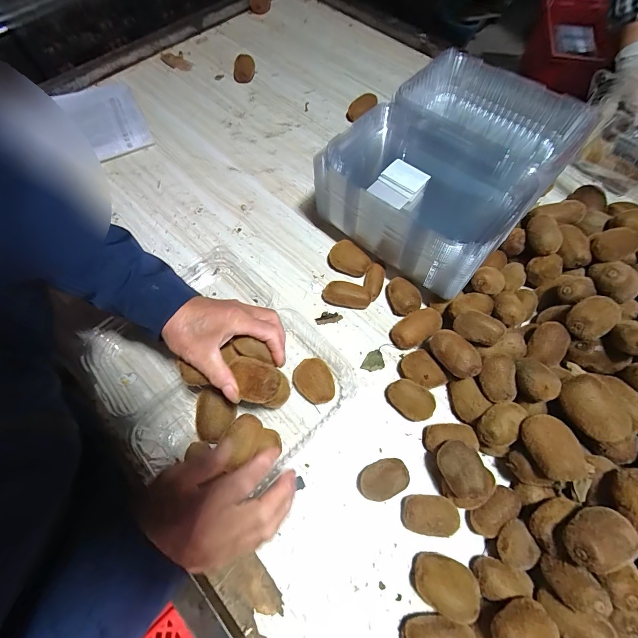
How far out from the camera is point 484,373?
0.428 metres

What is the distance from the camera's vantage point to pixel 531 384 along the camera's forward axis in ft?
1.302

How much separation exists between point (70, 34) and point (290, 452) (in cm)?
132.3

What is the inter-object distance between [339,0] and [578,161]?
1525 millimetres

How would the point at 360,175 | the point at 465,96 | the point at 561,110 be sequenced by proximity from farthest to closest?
the point at 465,96 > the point at 561,110 > the point at 360,175

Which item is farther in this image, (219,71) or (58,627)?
(219,71)

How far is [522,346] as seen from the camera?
45.5cm

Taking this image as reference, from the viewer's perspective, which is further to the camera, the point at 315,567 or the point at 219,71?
the point at 219,71

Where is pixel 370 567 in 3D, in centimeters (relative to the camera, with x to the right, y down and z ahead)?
(6.2, 29.7, 39.4)

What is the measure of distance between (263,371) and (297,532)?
221mm

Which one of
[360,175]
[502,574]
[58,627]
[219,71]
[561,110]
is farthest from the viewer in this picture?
[219,71]

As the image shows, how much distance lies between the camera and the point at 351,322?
1.743 ft

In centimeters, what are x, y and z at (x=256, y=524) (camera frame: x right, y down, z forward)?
(-5.6, 18.4, 29.4)

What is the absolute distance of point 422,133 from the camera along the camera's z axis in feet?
1.876

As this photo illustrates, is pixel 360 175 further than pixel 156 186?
No

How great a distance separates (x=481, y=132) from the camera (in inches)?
22.68

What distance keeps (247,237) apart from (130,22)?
1.050 m

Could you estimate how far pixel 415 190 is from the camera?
0.489 meters

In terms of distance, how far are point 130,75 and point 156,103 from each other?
15.1 cm

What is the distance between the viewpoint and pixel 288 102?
863 millimetres

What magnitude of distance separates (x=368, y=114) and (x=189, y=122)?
1.588 ft

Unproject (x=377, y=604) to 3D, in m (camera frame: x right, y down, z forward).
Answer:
(0.068, 0.328, 0.379)

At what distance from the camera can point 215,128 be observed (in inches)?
30.45
